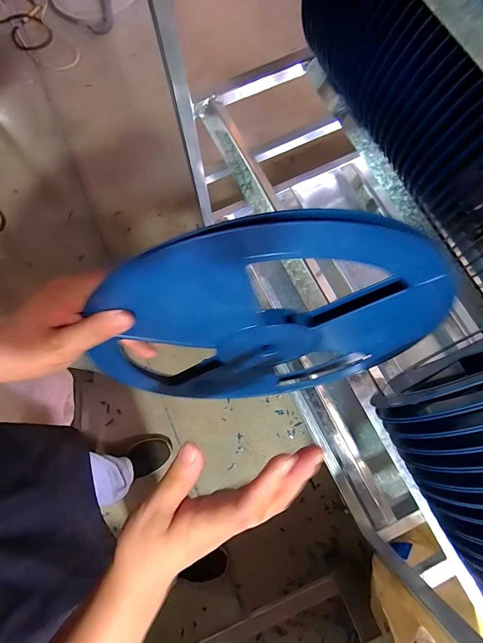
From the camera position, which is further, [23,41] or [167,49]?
[23,41]

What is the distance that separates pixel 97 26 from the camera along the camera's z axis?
4.782ft

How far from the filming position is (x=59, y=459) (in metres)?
0.614

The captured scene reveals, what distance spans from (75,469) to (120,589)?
0.485 metres

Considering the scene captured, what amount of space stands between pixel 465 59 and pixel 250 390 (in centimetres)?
59.2

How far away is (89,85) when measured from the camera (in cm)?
138.0

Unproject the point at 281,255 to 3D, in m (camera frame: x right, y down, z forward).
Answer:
(0.024, -0.040, 0.204)

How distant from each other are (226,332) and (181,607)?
104.0cm

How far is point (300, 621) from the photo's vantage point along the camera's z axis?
0.910 meters

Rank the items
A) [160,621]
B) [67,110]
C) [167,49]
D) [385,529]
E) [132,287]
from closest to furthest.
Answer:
[132,287]
[167,49]
[385,529]
[160,621]
[67,110]

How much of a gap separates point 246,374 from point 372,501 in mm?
676

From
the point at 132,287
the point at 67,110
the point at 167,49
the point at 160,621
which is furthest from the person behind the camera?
the point at 67,110

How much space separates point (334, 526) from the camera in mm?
968

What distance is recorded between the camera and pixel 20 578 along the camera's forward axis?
442mm

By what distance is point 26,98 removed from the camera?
1402 millimetres

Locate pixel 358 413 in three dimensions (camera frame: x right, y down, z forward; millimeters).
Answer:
(314, 247, 896)

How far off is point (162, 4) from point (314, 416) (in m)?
0.865

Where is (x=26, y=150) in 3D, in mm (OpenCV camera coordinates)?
(-893, -714, 1395)

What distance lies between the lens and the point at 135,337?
283mm

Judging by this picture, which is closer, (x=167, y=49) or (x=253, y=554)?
(x=167, y=49)

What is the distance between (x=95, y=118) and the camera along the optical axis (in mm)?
1377

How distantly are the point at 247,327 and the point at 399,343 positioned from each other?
179 mm
